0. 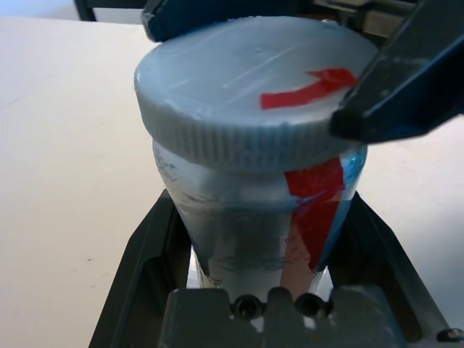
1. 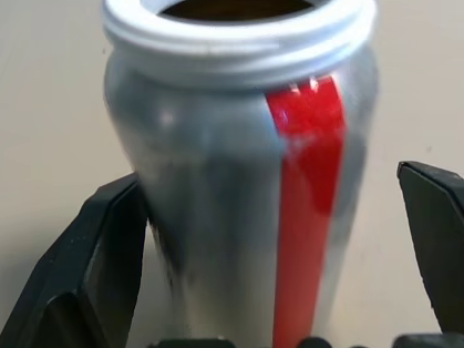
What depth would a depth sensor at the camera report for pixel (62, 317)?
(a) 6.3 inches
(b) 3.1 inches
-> b
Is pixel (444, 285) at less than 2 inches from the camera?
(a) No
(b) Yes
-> a
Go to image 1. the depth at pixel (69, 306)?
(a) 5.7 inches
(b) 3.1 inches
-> b
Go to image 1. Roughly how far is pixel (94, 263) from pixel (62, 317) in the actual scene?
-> 0.4 inches
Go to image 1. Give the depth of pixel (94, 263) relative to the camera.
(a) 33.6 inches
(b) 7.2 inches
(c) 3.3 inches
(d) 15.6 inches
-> c
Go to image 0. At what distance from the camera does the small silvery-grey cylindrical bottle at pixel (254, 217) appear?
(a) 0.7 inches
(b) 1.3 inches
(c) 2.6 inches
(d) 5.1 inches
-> c
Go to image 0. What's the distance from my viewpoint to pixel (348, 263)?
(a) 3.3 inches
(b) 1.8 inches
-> a
